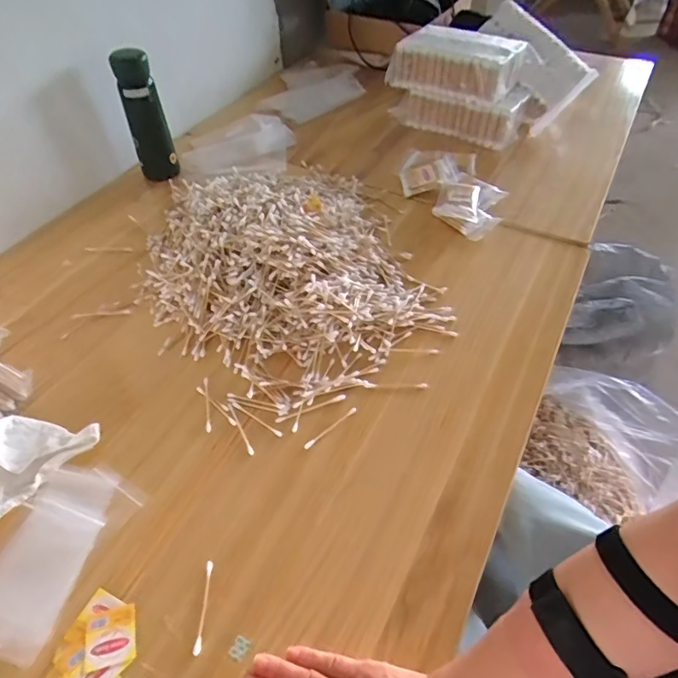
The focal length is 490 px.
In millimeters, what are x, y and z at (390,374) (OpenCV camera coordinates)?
(65, 44, 614)

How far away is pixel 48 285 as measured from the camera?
721 millimetres

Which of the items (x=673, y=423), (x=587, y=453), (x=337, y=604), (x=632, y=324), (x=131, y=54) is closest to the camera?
(x=337, y=604)

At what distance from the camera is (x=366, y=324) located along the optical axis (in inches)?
25.67

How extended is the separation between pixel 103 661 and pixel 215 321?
0.379 meters

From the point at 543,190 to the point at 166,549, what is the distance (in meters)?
0.802

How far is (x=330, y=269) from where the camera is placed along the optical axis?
0.686 m

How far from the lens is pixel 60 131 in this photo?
805 mm

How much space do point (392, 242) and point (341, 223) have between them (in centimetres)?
9.2

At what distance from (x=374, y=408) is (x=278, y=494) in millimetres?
150

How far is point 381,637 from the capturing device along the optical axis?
429 mm

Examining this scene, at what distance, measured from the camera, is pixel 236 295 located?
2.164 feet

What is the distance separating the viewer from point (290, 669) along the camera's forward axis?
40.0cm

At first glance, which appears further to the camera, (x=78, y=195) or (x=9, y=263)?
(x=78, y=195)

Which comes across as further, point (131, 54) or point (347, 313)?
point (131, 54)

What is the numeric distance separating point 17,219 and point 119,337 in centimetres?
38.0

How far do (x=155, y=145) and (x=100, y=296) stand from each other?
1.002ft

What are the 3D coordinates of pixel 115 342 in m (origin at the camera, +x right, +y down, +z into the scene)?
(-0.297, 0.005, 0.653)

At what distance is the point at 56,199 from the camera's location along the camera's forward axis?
872mm

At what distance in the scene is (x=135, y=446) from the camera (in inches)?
21.71

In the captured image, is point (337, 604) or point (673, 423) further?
point (673, 423)

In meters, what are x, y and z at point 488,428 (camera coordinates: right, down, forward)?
(0.175, 0.104, 0.573)

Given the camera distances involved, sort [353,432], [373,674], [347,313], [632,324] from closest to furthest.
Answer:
1. [373,674]
2. [353,432]
3. [347,313]
4. [632,324]
